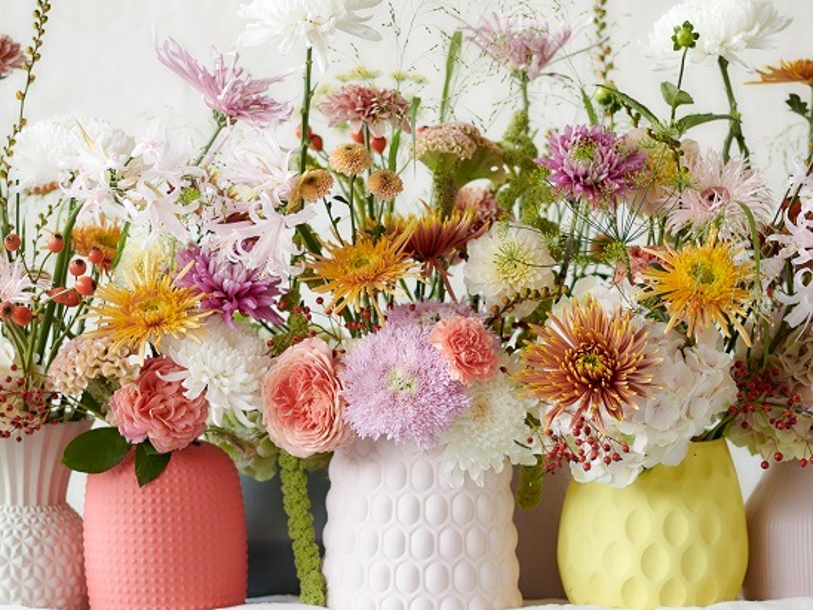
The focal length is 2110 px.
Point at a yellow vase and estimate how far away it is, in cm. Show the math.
Position in the image: (657, 536)
Edge pixels: (558, 569), (742, 508)
Size in pixels = √((742 − 558)² + (569 − 508)²) = 194 px
Real size ≈ 16.4 cm
Depth = focal length × real size / size in pixels = 2110 × 16.4 / 194 = 178.4 cm
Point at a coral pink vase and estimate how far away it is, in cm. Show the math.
Position in the image: (166, 538)
Edge pixels: (89, 592), (239, 486)
Size in pixels = √((239 − 89)² + (592 − 486)²) = 184 px
Real size ≈ 15.7 cm
Depth = focal length × real size / size in pixels = 2110 × 15.7 / 184 = 180.0 cm
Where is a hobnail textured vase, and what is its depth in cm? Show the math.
Position in the image: (416, 538)
Edge pixels: (327, 500), (515, 579)
Size in pixels = √((515 − 327)² + (579 − 500)²) = 204 px
Real size ≈ 17.1 cm
Depth = focal length × real size / size in pixels = 2110 × 17.1 / 204 = 176.9 cm
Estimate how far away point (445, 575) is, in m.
1.764
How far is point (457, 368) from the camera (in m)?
1.694
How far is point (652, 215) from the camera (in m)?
1.773
